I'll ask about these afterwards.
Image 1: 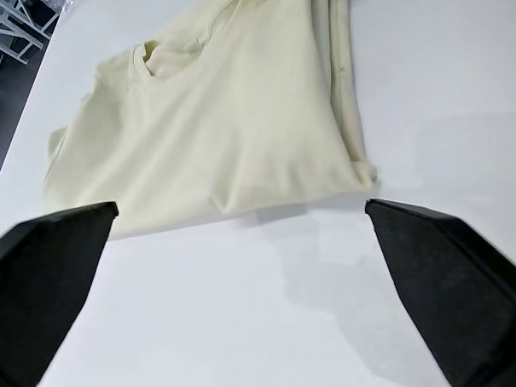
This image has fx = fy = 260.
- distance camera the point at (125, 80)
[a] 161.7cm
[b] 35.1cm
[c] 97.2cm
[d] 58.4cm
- [b]
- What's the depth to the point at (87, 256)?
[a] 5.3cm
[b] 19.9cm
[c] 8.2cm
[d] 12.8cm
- [c]
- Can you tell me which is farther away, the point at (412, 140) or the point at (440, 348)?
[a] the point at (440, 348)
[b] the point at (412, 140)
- [b]
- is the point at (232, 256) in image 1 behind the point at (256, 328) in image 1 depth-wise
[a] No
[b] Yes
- [b]
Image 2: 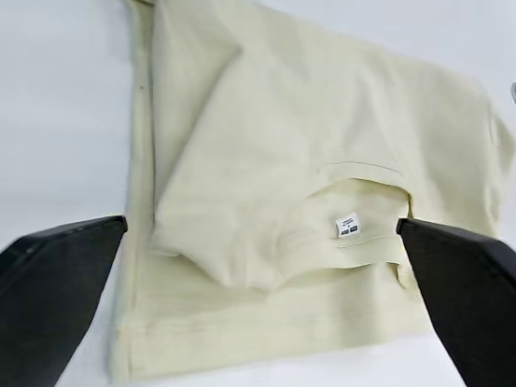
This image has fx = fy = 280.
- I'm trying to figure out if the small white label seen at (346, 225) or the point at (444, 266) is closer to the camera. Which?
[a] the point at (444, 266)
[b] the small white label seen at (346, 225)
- [a]
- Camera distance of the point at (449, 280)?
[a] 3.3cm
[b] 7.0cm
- [b]
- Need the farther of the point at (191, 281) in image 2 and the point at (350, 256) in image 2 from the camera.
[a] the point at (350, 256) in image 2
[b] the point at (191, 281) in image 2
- [a]
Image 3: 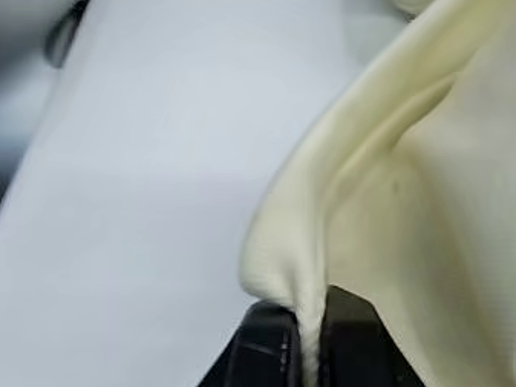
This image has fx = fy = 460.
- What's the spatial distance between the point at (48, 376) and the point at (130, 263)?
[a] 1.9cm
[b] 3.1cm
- [b]
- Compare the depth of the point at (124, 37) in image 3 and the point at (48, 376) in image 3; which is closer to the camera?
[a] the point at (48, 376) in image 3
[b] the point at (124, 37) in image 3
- [a]
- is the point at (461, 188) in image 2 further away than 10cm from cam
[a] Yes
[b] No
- [a]
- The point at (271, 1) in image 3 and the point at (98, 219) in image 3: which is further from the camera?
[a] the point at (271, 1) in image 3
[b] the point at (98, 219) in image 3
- [a]
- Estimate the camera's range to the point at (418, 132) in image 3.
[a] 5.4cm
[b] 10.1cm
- [b]
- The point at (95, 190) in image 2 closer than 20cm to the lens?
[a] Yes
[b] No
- [a]
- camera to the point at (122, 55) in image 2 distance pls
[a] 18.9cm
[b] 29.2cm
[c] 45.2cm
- [a]
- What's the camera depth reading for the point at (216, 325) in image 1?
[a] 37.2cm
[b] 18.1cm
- [b]
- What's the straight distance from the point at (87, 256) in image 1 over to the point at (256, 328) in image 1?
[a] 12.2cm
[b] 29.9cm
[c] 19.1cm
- [a]
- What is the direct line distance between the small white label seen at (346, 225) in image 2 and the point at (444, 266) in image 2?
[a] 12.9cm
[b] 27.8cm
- [a]
